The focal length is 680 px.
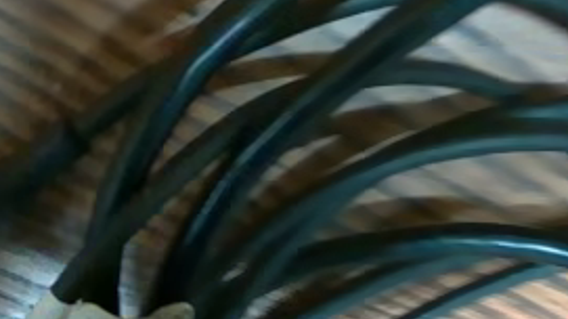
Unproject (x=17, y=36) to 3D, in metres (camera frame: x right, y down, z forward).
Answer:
(-0.039, -0.018, 0.095)

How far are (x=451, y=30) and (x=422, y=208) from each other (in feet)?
0.09

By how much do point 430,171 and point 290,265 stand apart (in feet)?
0.09

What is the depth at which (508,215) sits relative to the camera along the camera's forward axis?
11.9 centimetres

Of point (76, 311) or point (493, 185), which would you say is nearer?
point (76, 311)

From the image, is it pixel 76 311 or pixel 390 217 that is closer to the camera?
pixel 76 311

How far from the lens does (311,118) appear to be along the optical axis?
100 mm

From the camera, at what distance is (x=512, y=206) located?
0.390 ft

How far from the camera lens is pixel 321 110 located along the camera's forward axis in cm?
10.0

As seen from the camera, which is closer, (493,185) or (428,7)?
(428,7)

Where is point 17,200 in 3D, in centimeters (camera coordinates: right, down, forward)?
(-4.1, 0.6, 10.1)

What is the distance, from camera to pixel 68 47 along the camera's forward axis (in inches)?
3.82

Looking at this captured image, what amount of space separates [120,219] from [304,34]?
38mm

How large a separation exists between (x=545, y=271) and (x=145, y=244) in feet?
0.22

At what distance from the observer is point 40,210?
0.339ft

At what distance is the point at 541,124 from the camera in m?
0.11

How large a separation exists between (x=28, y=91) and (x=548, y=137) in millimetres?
78

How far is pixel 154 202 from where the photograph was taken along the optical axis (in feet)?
0.32

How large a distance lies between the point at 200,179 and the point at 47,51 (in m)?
0.03

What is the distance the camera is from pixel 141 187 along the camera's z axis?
0.320ft

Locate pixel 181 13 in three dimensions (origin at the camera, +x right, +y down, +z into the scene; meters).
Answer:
(-0.015, -0.021, 0.099)
